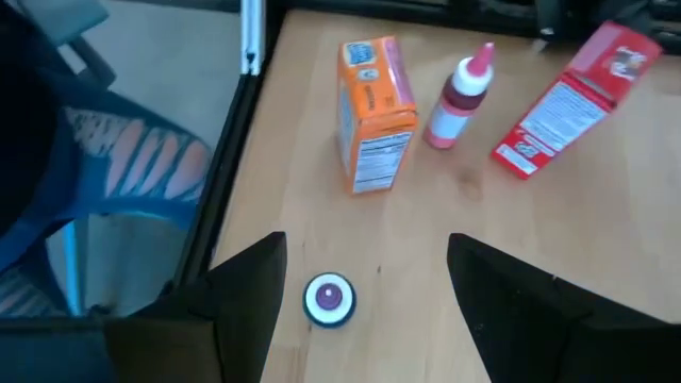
**Question:** Is the breadth of the red box seen at x=618, y=53 smaller than 2 cm? True or false?
**Answer:** False.

**Question:** The bottle: how wide?
**Answer:** 3.2 cm.

